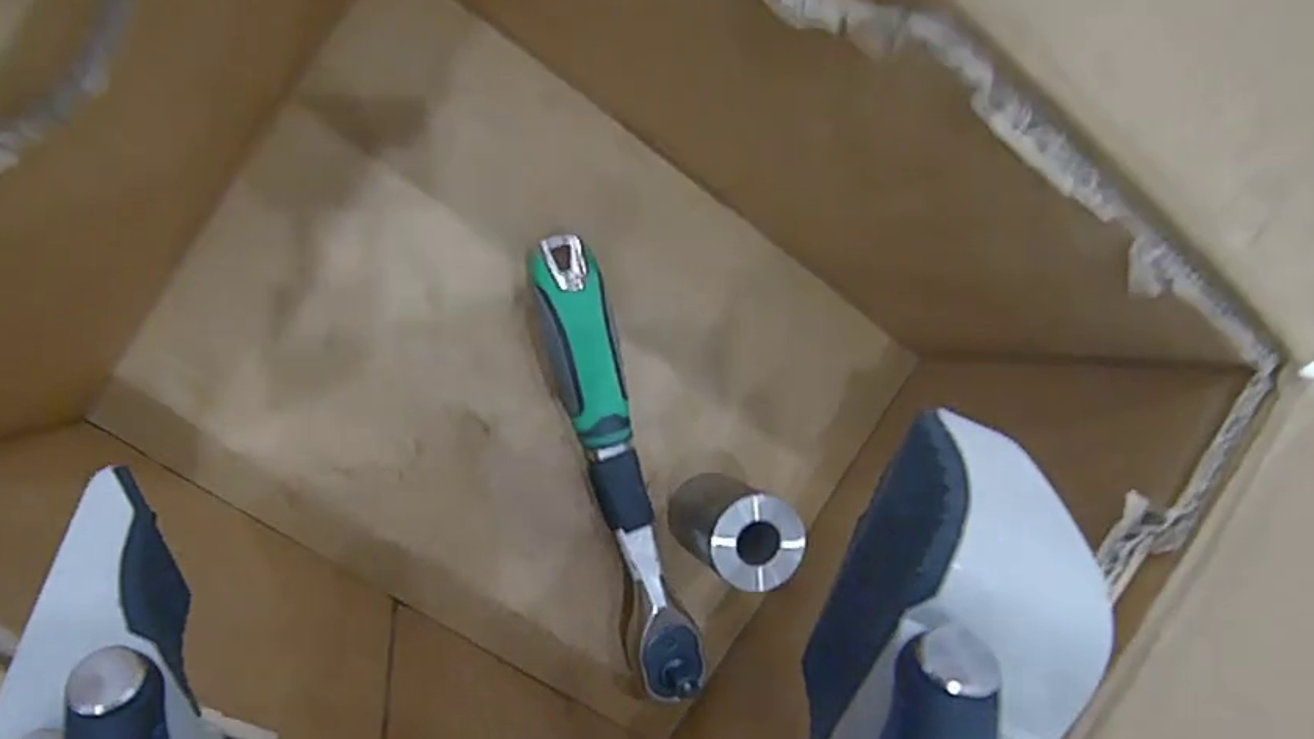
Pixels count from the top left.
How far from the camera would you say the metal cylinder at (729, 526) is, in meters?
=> 0.290 meters
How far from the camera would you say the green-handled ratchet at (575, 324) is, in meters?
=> 0.295 meters
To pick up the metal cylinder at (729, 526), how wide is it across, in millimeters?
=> 35 millimeters
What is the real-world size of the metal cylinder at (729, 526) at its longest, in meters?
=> 0.059 meters
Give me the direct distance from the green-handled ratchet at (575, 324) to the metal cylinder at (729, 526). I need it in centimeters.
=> 9.8 centimeters
